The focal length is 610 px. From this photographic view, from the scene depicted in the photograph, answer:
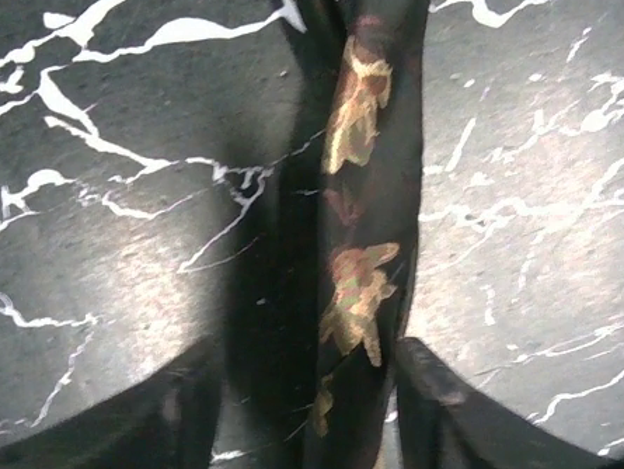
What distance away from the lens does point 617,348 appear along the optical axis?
0.200 meters

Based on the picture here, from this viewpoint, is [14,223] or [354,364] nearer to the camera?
[354,364]

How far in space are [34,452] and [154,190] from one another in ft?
0.385

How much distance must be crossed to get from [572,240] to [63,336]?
0.540 feet

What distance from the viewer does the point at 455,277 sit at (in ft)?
0.636

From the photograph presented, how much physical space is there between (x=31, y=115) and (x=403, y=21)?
11.0 cm

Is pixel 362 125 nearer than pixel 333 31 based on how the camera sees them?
Yes

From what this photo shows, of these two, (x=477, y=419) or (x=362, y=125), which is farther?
(x=362, y=125)

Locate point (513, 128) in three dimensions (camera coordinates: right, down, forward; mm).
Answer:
(63, -33, 190)

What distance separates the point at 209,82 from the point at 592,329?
0.147m

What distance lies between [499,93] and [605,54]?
36 mm

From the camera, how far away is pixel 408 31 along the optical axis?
5.70 inches

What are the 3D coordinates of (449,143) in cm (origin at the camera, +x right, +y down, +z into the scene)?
(4.3, -2.8, 19.0)

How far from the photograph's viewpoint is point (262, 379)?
0.635 feet

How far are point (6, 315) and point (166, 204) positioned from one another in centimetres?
6.0

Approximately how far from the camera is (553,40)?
0.188 m

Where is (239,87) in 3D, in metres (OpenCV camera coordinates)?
(-0.021, -0.043, 0.184)

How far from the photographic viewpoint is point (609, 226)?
19.5 cm

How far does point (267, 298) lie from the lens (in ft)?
0.627

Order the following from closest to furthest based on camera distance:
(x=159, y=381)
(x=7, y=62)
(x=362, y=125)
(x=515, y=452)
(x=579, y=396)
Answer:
(x=515, y=452), (x=159, y=381), (x=362, y=125), (x=7, y=62), (x=579, y=396)

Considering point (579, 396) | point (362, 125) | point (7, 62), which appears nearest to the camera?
point (362, 125)

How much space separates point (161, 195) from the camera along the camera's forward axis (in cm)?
18.6

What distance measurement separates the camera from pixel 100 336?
18.9cm
